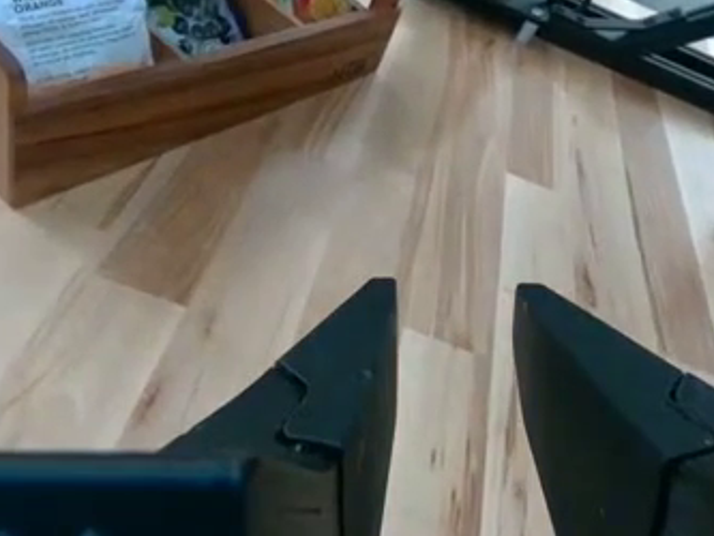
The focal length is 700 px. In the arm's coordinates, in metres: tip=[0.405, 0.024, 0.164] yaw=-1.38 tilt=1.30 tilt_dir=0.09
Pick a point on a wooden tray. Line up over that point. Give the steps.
Wooden tray: at (46, 136)
Where the gripper would land: below the picture
Error right in the picture ~ -0.122 m
Error up in the picture ~ 0.156 m
Picture right, in the arm's axes = (cos(yaw), sin(yaw)) = (cos(-1.38), sin(-1.38)) = (0.190, -0.982)
Picture up, in the arm's axes = (-sin(yaw), cos(yaw)) = (0.982, 0.190)
Move = error right * picture right + error up * picture up = -0.122 * (0.190, -0.982) + 0.156 * (0.982, 0.190) = (0.130, 0.149) m
New position = tip + move = (0.405, 0.024) + (0.130, 0.149) = (0.535, 0.173) m
Length of the move = sqrt(0.130**2 + 0.149**2) = 0.198 m
Lined up before moving (within 0.02 m)? 0.198 >= 0.02, so no
